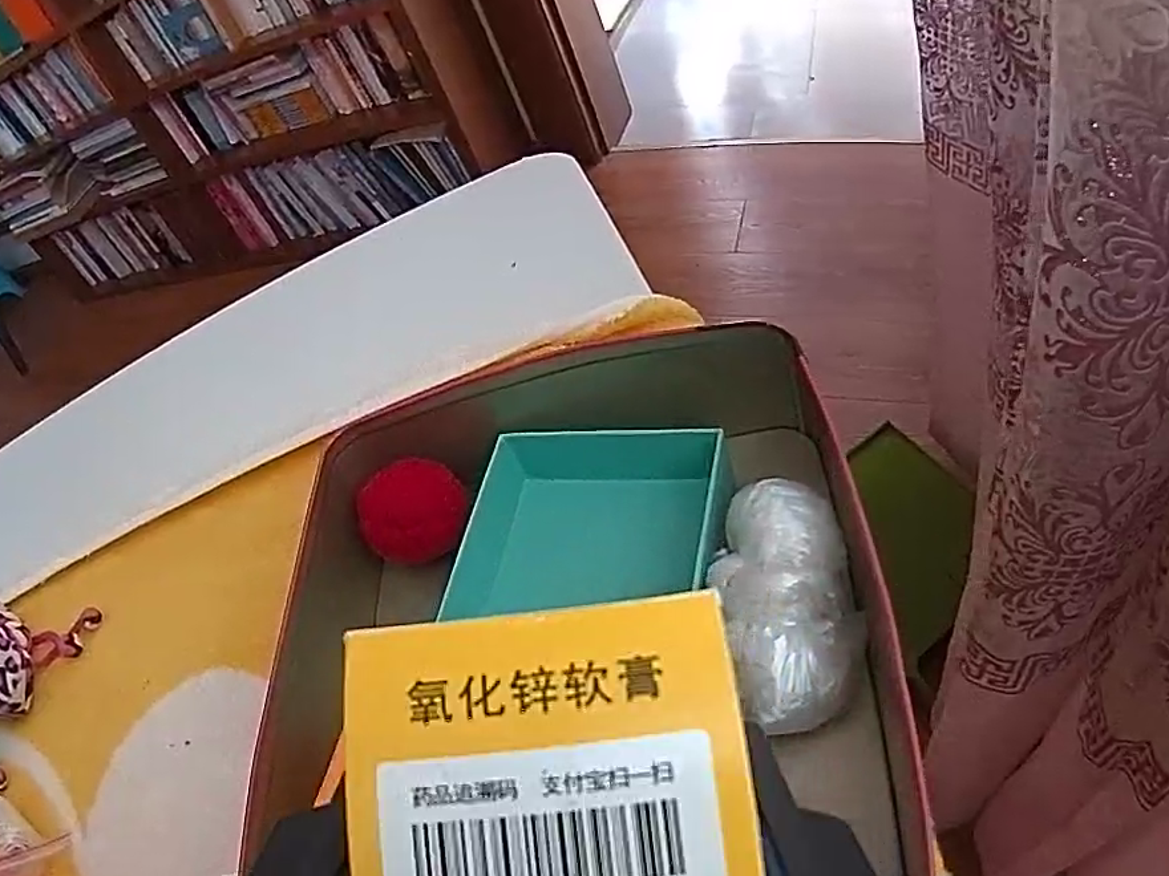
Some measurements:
1. is the red ball over 4 inches wide
no
2. The yellow box near <549, 777> is how far from the red ball near <409, 507>?
Taking depth into account, the red ball near <409, 507> and the yellow box near <549, 777> are 8.7 inches apart.
3. closer to camera: the yellow box or the red ball?
Looking at the yellow box and the red ball, the camera sits closer to the yellow box.
